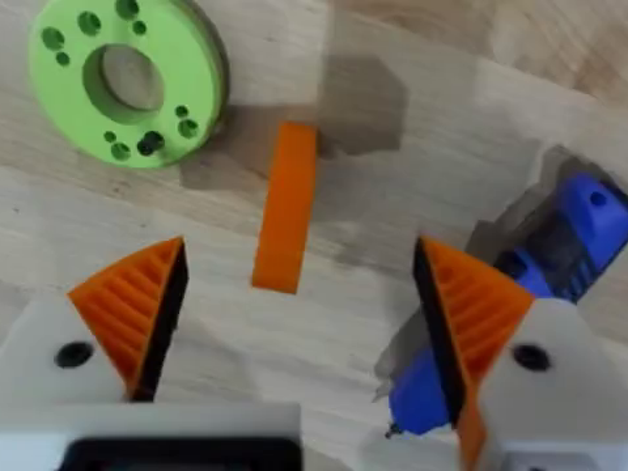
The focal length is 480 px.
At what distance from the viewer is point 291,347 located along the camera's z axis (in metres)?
0.34

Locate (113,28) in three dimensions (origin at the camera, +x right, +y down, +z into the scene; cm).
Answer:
(-8.7, -9.0, 20.2)

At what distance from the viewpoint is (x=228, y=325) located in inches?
13.05

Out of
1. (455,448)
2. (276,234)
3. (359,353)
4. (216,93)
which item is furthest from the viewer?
(455,448)

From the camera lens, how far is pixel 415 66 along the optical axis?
0.756ft

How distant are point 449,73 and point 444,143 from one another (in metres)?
0.04

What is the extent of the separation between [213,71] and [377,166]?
0.10m

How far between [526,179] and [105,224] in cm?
24.3

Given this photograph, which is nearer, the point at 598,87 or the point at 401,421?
the point at 598,87

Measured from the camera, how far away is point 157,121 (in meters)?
0.23

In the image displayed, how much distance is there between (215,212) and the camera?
0.28m

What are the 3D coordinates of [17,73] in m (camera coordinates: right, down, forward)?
(-0.150, -0.082, 0.233)

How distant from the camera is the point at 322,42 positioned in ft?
0.73

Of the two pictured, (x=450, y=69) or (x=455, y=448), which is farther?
(x=455, y=448)

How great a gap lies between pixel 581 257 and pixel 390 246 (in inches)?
3.88

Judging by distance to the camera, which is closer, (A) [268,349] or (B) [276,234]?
(B) [276,234]

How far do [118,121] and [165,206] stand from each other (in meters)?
0.06

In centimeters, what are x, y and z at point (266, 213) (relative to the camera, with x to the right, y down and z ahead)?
(-2.0, -0.9, 19.9)

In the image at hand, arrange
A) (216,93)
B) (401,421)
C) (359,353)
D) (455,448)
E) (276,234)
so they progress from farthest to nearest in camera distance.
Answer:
1. (455,448)
2. (359,353)
3. (401,421)
4. (216,93)
5. (276,234)

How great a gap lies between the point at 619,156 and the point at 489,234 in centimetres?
7.5

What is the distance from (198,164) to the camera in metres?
0.26

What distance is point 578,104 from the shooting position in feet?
0.79

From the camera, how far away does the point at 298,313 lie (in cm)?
32.4
